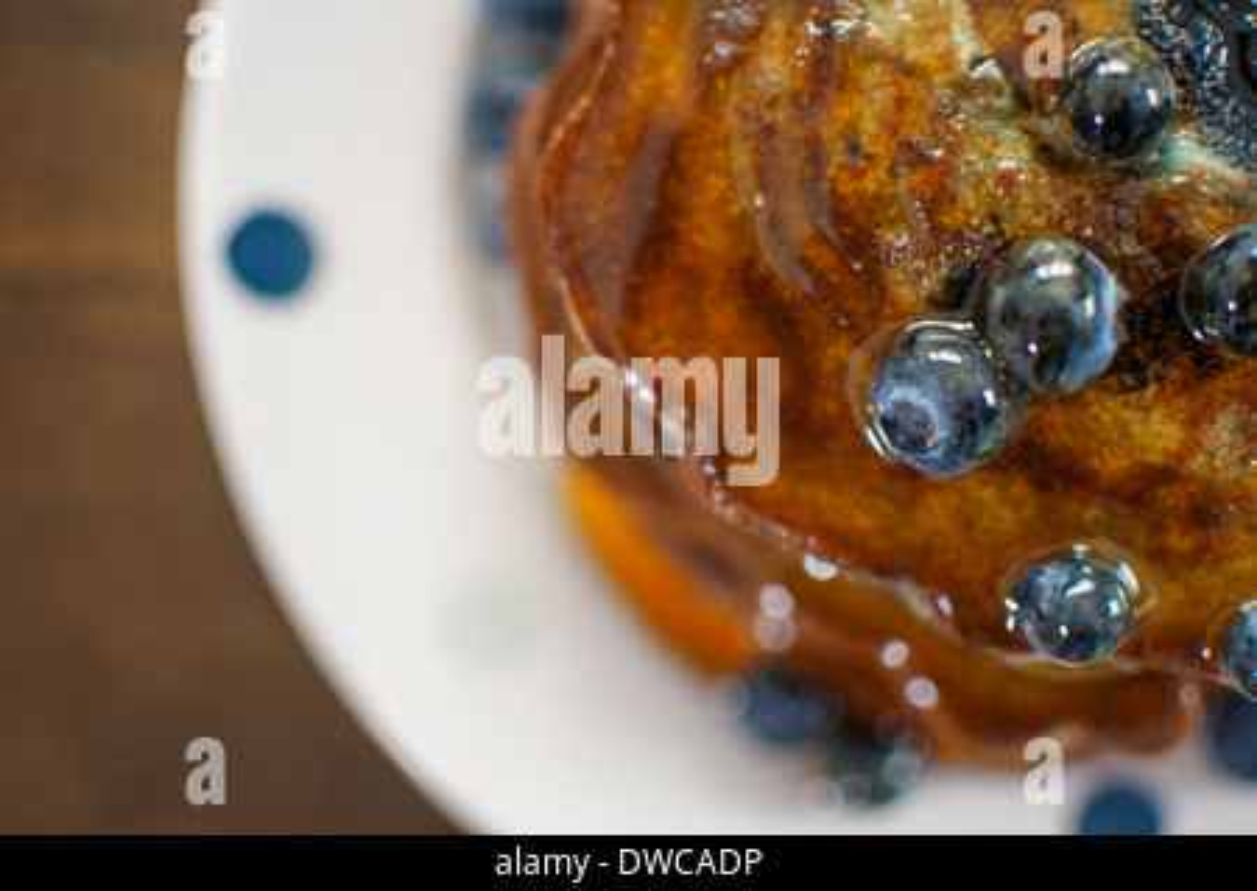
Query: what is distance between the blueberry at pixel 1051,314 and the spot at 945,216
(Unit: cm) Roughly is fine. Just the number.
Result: 2
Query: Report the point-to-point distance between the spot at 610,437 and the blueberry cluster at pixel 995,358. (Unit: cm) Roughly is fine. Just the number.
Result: 6
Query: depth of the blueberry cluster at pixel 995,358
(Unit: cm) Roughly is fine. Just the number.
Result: 16
